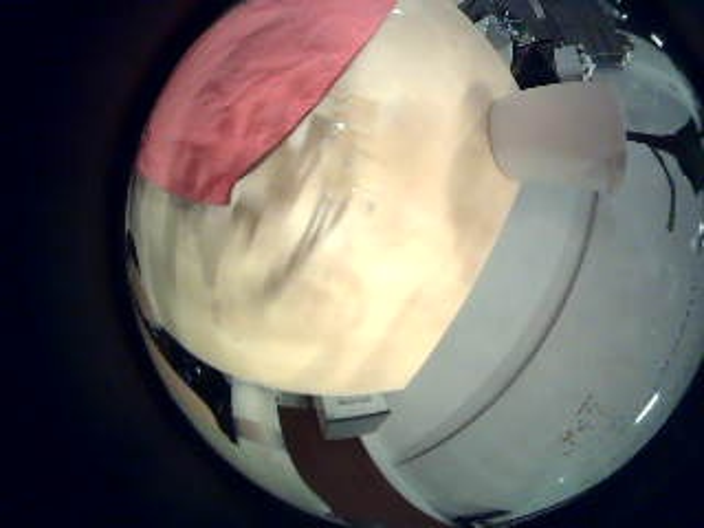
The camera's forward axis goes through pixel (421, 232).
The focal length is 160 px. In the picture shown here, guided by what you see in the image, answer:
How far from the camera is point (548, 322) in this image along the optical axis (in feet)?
1.58

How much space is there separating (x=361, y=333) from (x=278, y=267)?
0.15 metres

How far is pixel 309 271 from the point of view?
0.15 metres

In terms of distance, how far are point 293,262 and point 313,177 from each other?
0.09 metres

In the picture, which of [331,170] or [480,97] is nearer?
[331,170]

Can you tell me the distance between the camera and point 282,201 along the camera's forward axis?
0.12 metres

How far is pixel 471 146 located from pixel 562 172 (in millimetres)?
143

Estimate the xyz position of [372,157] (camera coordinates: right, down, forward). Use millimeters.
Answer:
(-53, -80, 162)

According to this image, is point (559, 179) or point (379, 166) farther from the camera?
point (559, 179)

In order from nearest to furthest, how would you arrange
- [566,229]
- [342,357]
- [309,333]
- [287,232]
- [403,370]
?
1. [287,232]
2. [309,333]
3. [342,357]
4. [403,370]
5. [566,229]

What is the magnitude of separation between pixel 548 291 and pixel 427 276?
585 millimetres

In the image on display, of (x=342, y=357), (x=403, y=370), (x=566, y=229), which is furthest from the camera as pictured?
(x=566, y=229)

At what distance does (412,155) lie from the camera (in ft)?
0.61

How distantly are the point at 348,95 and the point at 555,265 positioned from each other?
0.78m

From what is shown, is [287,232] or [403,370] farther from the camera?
[403,370]

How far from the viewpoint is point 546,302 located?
51.6cm

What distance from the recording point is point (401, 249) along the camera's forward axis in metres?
0.21

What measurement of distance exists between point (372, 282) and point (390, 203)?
10.2 centimetres

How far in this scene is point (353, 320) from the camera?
0.20 meters

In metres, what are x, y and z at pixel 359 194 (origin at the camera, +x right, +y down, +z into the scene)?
(-0.066, -0.040, 0.166)

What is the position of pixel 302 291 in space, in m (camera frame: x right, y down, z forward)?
(-0.135, 0.066, 0.153)

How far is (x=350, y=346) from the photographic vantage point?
205 millimetres

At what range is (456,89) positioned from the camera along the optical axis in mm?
190
